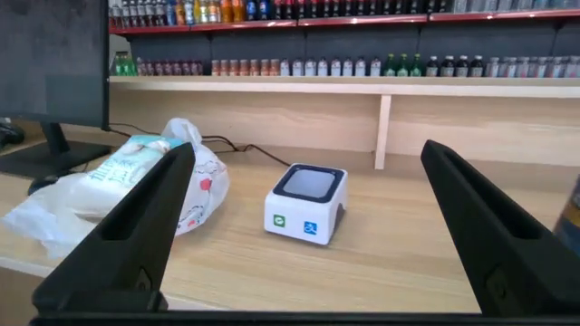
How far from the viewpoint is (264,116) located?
759mm

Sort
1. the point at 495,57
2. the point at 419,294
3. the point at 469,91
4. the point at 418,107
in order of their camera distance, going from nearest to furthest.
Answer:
the point at 419,294 → the point at 469,91 → the point at 418,107 → the point at 495,57

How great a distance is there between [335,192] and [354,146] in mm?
338

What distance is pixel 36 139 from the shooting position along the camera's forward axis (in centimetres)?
87.4

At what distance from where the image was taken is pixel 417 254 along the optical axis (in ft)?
1.262

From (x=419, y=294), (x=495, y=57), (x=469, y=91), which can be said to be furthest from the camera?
(x=495, y=57)

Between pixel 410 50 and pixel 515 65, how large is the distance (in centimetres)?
61.5

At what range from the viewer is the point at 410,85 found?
551 millimetres

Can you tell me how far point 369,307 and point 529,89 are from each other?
0.461 m

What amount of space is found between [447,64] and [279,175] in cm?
168.3

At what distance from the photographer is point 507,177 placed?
577 millimetres

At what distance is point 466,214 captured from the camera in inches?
3.74

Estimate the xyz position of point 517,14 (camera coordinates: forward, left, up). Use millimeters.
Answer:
(1636, -1249, 826)

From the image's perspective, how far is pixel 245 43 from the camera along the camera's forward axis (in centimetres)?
232.9

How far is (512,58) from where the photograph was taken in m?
1.720

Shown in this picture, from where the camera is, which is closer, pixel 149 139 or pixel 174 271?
pixel 174 271

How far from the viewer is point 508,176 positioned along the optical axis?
585 mm

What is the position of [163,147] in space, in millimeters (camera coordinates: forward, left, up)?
(563, 239, 31)

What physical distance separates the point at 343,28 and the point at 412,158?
1.701 m

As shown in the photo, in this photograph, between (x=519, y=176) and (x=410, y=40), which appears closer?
(x=519, y=176)

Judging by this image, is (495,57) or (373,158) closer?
(373,158)

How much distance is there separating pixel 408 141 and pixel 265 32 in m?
1.880

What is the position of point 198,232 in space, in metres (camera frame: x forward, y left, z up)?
(0.439, 0.135, -0.101)
